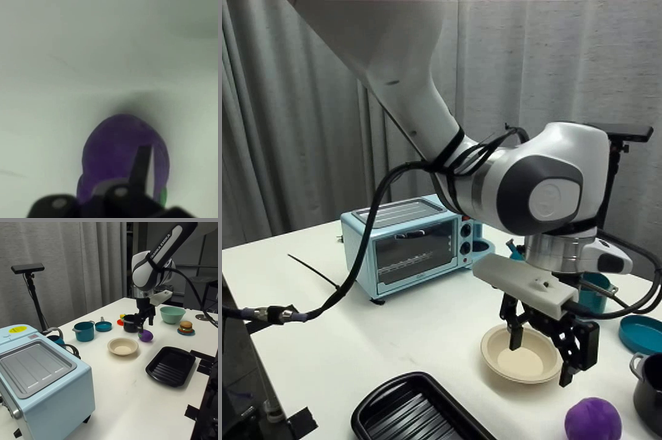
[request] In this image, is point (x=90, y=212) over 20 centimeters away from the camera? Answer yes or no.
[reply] no
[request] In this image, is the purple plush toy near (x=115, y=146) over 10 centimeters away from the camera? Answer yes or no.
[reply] yes
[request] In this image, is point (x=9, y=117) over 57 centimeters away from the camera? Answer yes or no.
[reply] no
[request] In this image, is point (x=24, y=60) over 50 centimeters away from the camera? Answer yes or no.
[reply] no
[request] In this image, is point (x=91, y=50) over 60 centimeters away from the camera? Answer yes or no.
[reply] no
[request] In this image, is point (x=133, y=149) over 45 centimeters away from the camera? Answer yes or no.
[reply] no
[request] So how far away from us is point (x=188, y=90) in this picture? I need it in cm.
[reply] 26.5 centimeters
